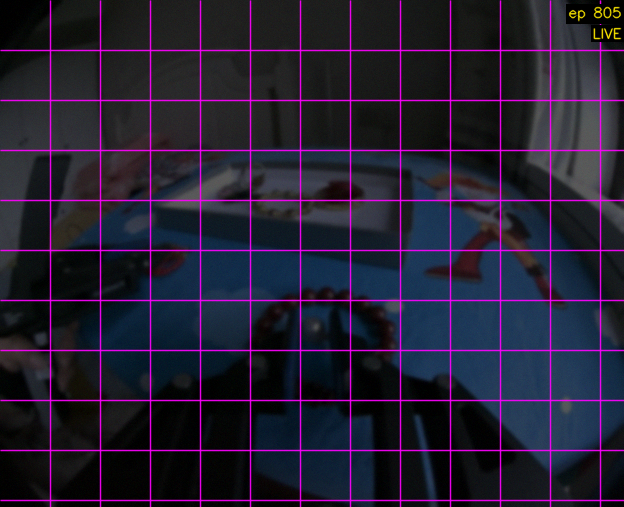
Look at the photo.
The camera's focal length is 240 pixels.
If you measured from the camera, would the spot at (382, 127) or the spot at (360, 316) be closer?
the spot at (360, 316)
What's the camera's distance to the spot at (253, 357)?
0.075 m
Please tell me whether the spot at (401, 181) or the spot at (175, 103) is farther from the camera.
the spot at (175, 103)
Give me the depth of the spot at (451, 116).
0.587 m
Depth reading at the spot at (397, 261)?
0.174 m
